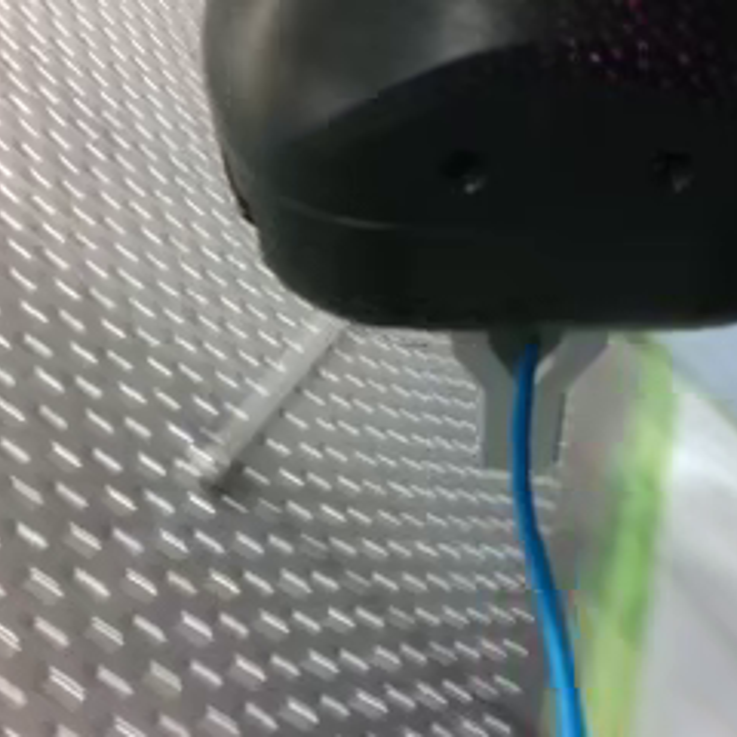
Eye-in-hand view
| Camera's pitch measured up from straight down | 59 deg |
